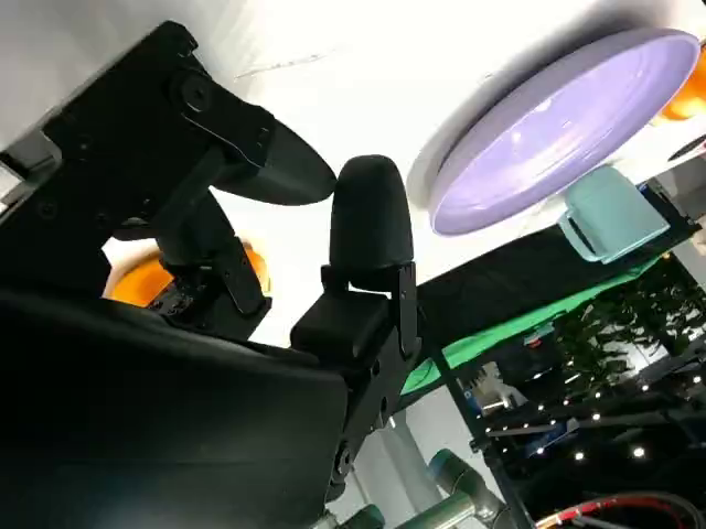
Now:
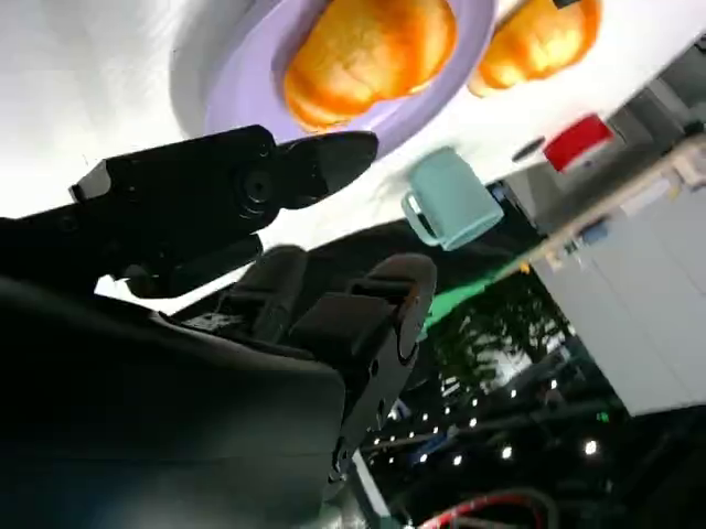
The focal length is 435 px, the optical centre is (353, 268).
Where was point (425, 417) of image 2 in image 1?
[540, 407]
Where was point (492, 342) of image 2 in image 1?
[620, 331]
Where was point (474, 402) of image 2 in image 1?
[598, 395]
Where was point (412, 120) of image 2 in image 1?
[587, 158]
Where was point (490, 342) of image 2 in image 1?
[617, 331]
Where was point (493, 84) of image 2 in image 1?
[671, 116]
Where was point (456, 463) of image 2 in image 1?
[577, 459]
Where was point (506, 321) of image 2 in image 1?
[637, 309]
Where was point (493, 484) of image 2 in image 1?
[623, 484]
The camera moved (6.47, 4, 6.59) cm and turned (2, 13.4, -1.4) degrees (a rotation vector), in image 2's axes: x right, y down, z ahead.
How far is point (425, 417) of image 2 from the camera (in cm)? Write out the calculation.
Match in image 1: (540, 407)
Lens distortion: small
Corrected for the turn = (540, 407) rotated by (-2, -13.4, 1.4) degrees = (427, 417)
Disparity in x = 427 - 425 = 2 px, too small to triangulate
Depth: about 440.9 cm
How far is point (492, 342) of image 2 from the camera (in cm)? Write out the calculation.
Match in image 1: (620, 331)
Lens distortion: small
Corrected for the turn = (620, 331) rotated by (-2, -13.4, 1.4) degrees = (495, 344)
Disparity in x = 495 - 492 = 3 px, too small to triangulate
Depth: about 395.0 cm
